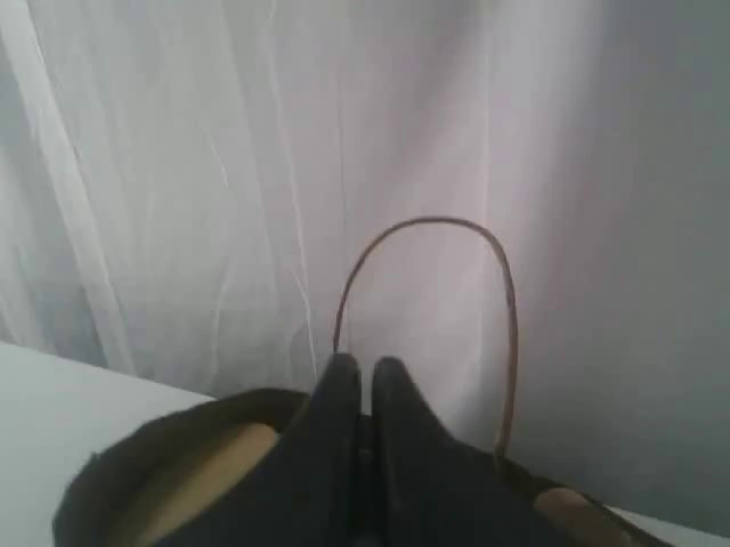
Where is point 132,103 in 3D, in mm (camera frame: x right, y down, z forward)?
(-275, -173, 673)

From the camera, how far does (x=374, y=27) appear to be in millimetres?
509

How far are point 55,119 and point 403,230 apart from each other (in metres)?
0.498

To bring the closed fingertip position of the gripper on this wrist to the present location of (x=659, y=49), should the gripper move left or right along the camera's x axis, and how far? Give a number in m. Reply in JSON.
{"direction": "right", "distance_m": 0.217}

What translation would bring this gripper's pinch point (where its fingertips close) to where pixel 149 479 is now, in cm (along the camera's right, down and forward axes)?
(-9.3, 6.9, 12.7)

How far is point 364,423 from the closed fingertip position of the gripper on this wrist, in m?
0.007

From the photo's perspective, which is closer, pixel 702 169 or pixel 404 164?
pixel 702 169

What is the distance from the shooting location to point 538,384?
1.876 ft

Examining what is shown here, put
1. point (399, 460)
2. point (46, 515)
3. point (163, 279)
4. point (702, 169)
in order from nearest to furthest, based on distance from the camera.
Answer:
point (399, 460)
point (702, 169)
point (46, 515)
point (163, 279)

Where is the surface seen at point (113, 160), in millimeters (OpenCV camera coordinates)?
(-321, -114, 725)

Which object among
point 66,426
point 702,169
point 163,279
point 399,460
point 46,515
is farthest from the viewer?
point 163,279

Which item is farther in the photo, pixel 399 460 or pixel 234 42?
pixel 234 42

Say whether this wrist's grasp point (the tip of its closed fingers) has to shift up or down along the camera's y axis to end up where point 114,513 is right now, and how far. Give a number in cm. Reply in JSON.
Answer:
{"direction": "down", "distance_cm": 7.7}

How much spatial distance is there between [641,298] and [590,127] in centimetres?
15.6

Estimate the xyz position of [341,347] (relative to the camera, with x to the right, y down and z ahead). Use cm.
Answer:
(-2.8, 11.9, 67.8)

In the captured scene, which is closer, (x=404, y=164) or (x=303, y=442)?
(x=303, y=442)

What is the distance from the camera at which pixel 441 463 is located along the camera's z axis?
0.078m

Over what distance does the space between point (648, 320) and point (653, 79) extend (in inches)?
8.10

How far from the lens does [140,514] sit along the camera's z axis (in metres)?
0.231

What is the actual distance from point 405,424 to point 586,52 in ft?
1.398

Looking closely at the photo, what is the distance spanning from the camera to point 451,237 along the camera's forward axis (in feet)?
1.822

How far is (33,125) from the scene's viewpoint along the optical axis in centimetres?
76.8

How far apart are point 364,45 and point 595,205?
0.251 metres

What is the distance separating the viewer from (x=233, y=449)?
25.2cm

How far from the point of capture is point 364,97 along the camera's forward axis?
539mm

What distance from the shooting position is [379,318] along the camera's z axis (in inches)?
25.04

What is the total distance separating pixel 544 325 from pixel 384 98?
26.5 centimetres
